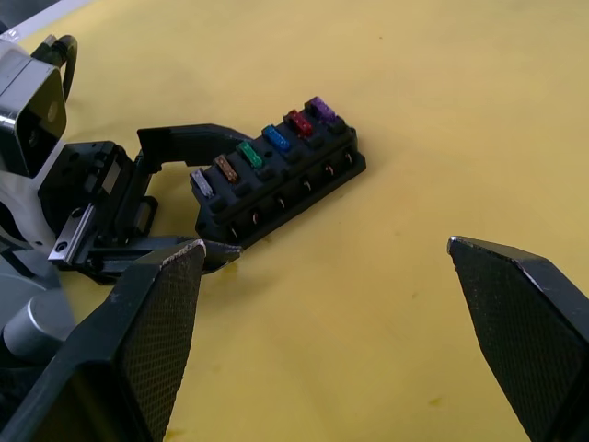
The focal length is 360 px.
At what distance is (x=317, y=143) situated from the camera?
0.610 ft

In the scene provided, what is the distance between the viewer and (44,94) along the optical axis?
0.163m

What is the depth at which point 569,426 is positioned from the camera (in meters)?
0.060

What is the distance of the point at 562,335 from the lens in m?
0.060

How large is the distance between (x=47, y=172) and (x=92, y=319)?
0.537 feet

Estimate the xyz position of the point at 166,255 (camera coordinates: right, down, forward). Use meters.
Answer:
(-0.029, 0.008, 0.082)

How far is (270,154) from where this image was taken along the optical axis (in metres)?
0.190

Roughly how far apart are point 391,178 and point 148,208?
14.6cm

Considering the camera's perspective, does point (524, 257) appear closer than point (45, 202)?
Yes

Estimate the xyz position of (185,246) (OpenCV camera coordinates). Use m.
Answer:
(-0.028, 0.007, 0.092)

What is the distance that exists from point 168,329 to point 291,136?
13.8 cm

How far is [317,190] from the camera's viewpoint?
19.9cm

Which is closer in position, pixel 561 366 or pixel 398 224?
pixel 561 366

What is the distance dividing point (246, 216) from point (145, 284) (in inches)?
4.65

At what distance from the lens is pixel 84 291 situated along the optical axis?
20.8 centimetres

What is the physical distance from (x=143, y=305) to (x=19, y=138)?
5.39 inches

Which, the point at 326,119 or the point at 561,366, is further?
the point at 326,119

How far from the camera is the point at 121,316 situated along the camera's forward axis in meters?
0.062

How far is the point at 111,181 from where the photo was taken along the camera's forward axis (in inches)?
7.85

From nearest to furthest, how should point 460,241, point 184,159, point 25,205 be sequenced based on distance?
point 460,241 → point 25,205 → point 184,159

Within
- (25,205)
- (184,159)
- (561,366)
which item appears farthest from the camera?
(184,159)

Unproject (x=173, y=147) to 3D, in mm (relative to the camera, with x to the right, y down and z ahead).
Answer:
(-74, -44, 221)

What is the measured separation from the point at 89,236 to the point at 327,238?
0.122 meters
